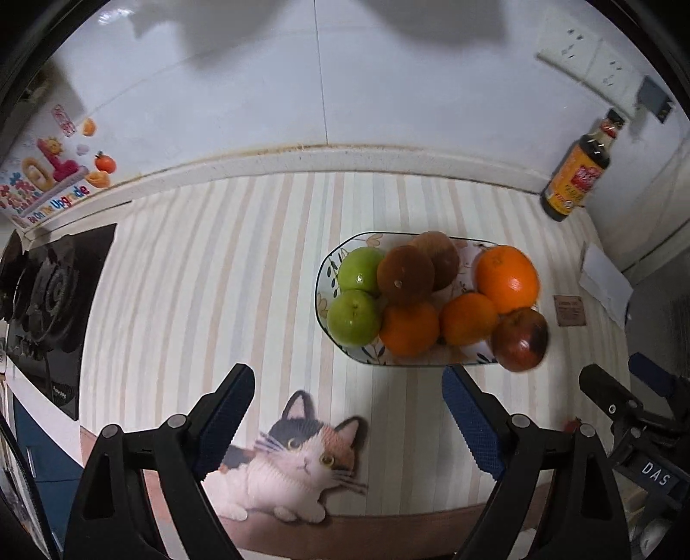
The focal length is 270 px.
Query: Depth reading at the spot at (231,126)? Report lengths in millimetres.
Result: 308
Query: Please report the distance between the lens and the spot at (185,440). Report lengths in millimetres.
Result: 61
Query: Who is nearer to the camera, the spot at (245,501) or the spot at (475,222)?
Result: spot at (245,501)
